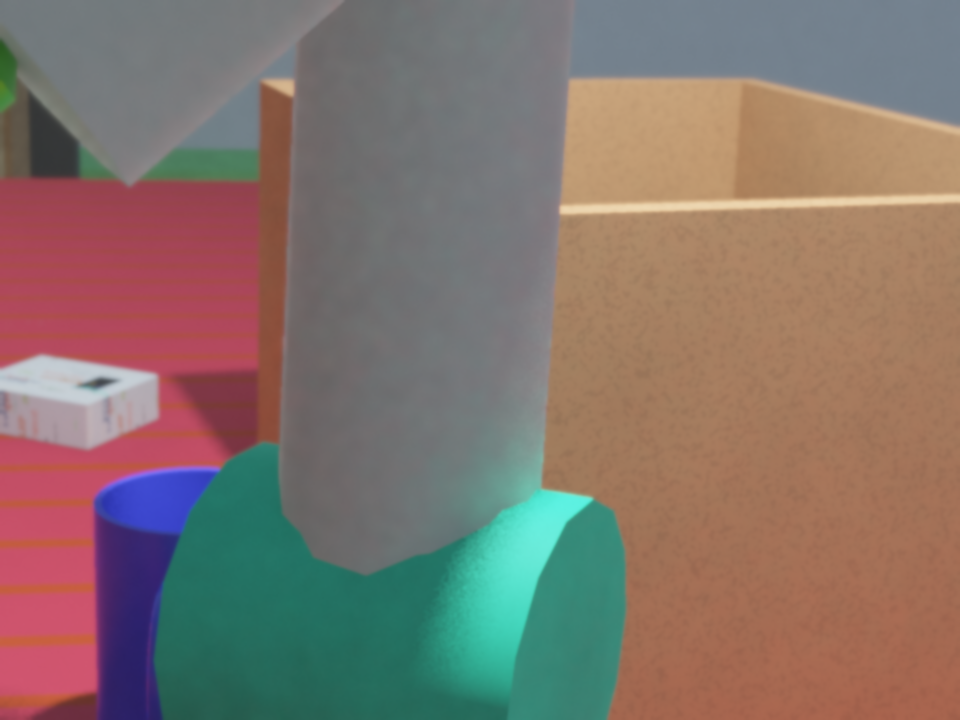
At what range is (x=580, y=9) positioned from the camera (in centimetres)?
481.7

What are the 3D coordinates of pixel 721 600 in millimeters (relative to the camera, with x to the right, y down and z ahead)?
(91, 91, 683)

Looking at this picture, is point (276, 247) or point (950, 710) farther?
point (276, 247)

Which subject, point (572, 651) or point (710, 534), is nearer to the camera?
point (572, 651)

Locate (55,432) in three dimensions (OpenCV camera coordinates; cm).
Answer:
(-24.8, 4.2, 105.6)

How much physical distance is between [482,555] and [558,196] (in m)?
0.10

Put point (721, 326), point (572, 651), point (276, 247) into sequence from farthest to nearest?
point (276, 247) > point (721, 326) > point (572, 651)

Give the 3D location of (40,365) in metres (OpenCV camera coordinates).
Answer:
(-0.272, 0.003, 1.117)

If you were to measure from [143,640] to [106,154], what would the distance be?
47.7 cm

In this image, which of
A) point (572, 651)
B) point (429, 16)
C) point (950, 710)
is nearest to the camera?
point (429, 16)

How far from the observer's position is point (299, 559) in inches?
20.18

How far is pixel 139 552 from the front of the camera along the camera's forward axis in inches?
25.05

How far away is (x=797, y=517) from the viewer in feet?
2.25

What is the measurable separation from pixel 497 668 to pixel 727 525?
0.21 metres

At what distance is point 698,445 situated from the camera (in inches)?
26.04

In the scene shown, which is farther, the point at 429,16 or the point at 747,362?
the point at 747,362

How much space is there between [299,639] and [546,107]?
0.535 feet

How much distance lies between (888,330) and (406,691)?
27.3cm

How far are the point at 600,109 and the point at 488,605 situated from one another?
23.15 inches

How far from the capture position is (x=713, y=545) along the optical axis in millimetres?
675

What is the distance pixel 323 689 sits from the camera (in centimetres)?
50.2

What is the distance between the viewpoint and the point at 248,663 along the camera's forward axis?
0.51 meters

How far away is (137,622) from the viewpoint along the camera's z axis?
644 mm
